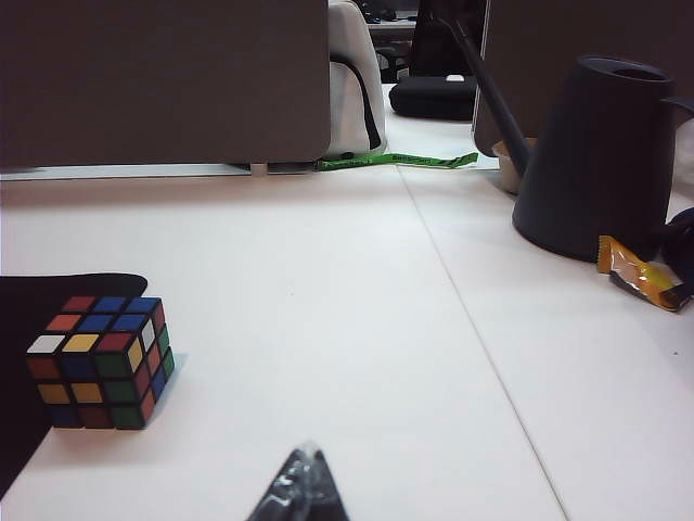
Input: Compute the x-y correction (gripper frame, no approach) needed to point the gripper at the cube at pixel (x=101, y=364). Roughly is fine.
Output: Move the gripper 13 centimetres left and 11 centimetres down.
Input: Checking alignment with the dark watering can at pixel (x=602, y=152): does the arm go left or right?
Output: Right, as far as I can tell.
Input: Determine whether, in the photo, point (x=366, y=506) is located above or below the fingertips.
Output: In the photo, point (x=366, y=506) is below the fingertips.
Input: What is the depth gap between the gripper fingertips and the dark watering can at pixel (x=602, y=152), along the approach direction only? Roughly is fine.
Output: Something like 37 centimetres.
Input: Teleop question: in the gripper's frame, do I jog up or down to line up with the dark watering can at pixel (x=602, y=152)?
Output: The gripper should go down.
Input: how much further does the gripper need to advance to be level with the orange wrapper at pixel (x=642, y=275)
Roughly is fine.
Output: 31 centimetres or so.
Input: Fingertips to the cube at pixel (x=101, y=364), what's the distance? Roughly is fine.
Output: It's 22 centimetres.
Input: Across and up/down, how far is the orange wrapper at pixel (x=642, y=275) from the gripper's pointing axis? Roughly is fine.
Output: It's 26 centimetres right and 16 centimetres down.
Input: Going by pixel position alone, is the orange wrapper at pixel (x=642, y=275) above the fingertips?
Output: Yes.
